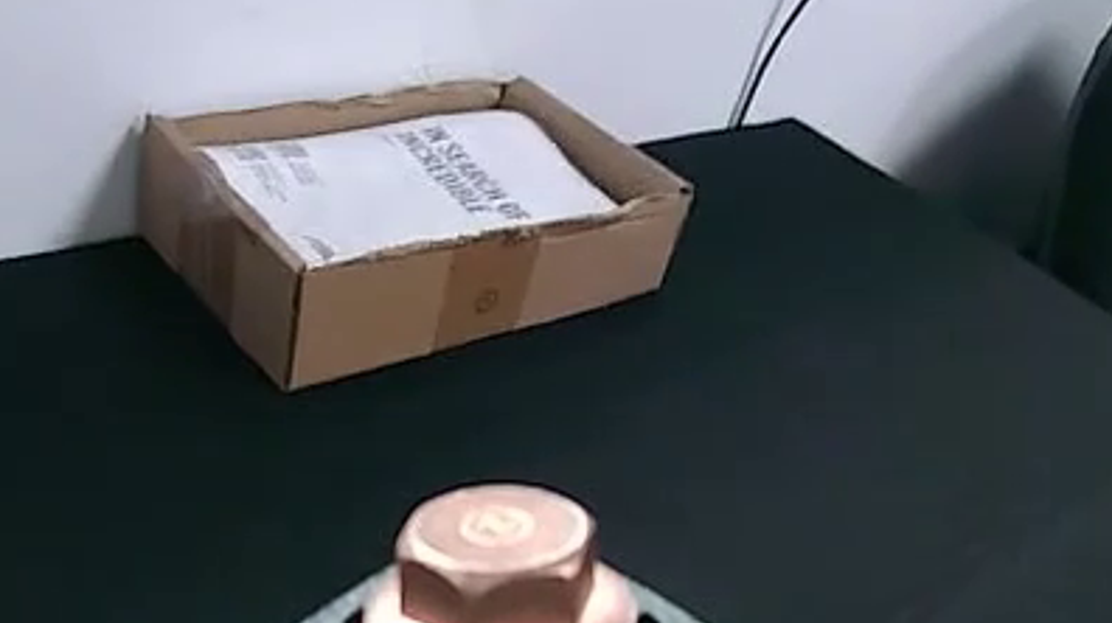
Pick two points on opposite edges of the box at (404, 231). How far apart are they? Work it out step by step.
Real size ~ 23.1 cm
Edge pixels: (167, 258), (689, 200)
Size in pixels = sqrt((689 - 167)**2 + (258 - 200)**2) = 525 px
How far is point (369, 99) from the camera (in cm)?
57.3
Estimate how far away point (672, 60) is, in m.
0.721
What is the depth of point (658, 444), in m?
0.525
